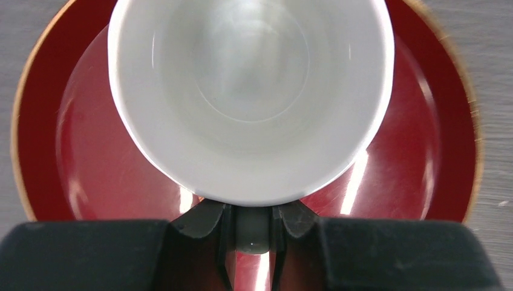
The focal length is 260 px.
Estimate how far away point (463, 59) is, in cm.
16.2
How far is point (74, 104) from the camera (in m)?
0.174
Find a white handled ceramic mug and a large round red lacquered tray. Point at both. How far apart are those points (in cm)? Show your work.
White handled ceramic mug: at (251, 79), depth ≈ 11.7 cm
Large round red lacquered tray: at (86, 176), depth ≈ 19.5 cm
Offset across the image ≈ 13.7 cm
Depth offset = 19.5 - 11.7 = 7.8 cm
Straight-line distance = √(offset across the image² + depth offset²) = √(13.7² + 7.8²) = 15.8 cm
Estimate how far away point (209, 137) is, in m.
0.104
